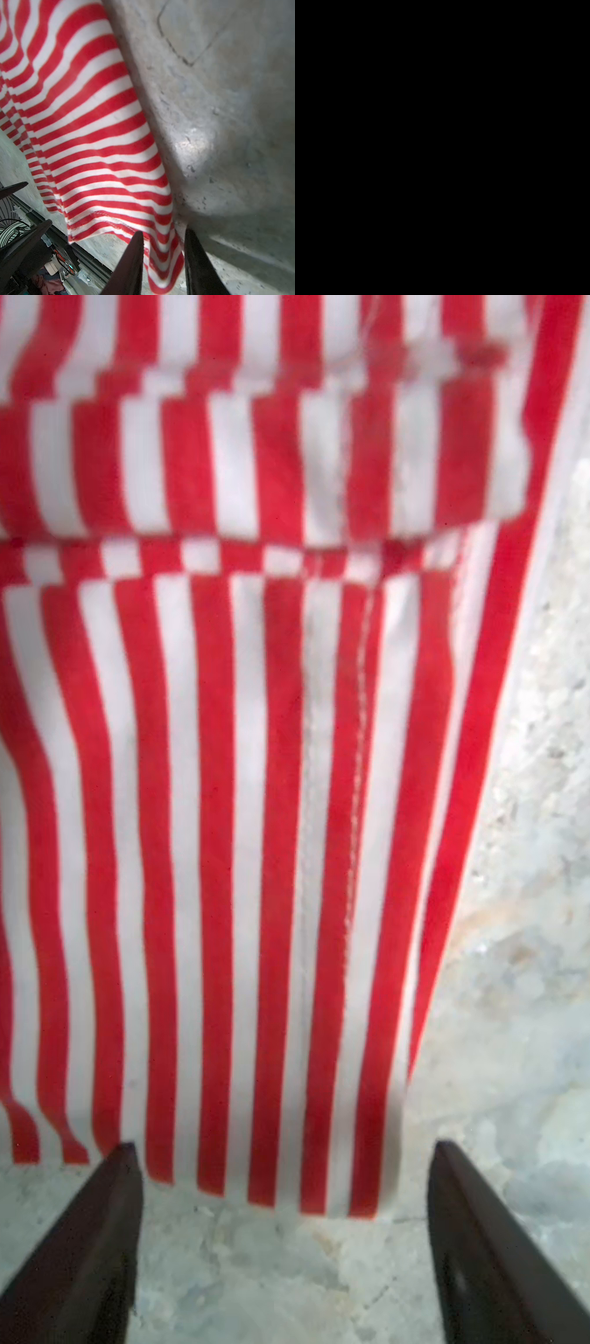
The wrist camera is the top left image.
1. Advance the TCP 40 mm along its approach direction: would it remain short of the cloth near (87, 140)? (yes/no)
No.
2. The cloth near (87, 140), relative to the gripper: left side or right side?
Left, that's it.
